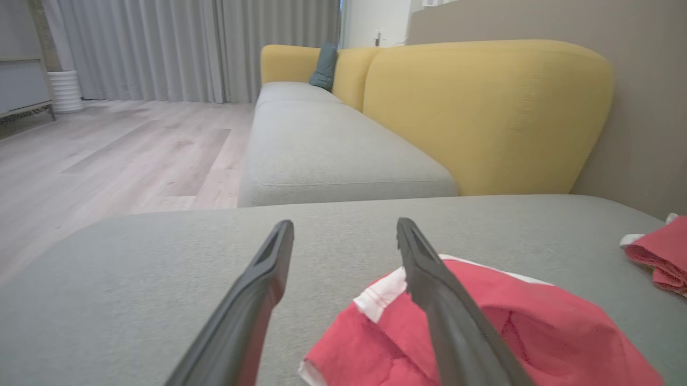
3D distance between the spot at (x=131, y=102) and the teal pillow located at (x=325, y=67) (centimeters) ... 242.0
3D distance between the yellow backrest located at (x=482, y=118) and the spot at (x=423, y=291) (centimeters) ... 71.8
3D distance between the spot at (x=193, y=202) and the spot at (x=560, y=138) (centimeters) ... 129.6
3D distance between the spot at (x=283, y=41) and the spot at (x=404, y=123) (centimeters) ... 292.3
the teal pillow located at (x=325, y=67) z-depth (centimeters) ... 224.6
